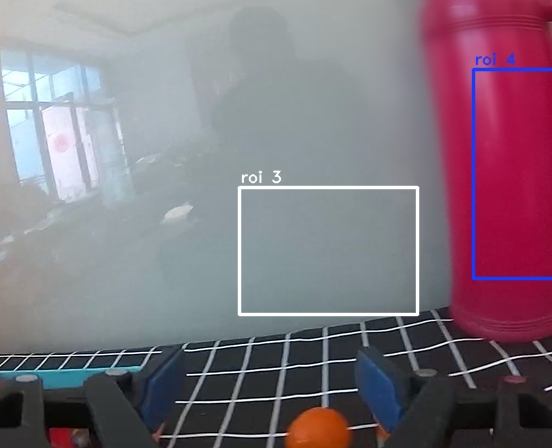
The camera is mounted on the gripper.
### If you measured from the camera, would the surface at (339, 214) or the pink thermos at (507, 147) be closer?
pink thermos at (507, 147)

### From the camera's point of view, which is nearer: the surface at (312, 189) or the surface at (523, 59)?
surface at (523, 59)

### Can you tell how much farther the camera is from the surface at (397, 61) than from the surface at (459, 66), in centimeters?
9.6

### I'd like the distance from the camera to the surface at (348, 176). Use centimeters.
42.5

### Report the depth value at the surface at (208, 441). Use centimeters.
26.9

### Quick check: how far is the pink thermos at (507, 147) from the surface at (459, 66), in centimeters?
7.8

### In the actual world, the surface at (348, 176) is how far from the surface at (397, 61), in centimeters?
13.6

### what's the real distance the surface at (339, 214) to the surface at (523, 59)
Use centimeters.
24.7

